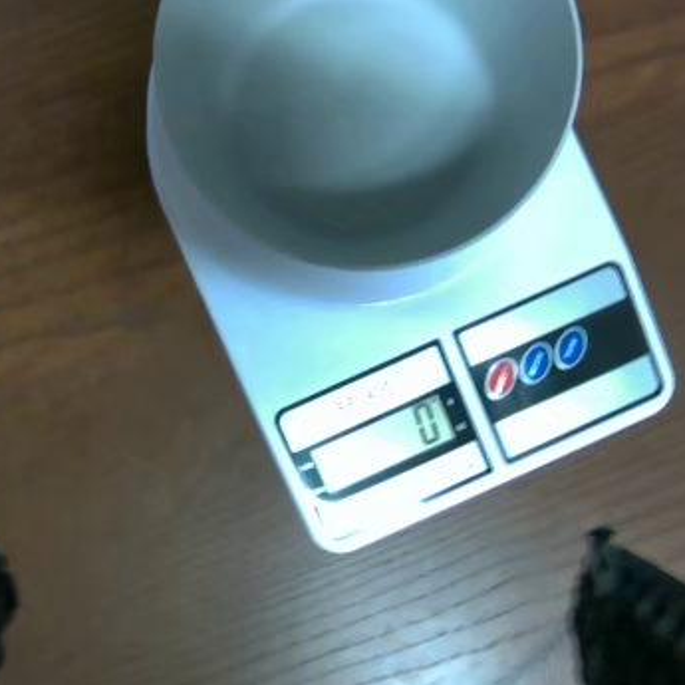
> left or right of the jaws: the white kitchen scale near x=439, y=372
The side of the gripper that the white kitchen scale near x=439, y=372 is on is the right.
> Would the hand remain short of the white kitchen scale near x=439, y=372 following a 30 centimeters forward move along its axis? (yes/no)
no
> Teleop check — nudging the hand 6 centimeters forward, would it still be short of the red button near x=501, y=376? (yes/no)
yes
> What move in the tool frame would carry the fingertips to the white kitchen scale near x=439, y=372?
Using the gripper's own axes, the move from the fingertips to the white kitchen scale near x=439, y=372 is 5.4 centimeters right, 4.0 centimeters down and 14.3 centimeters forward.
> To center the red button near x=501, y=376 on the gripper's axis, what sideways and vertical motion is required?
The in-plane displacement from the gripper axis to the red button near x=501, y=376 amounts to 7.7 centimeters right and 4.2 centimeters down.
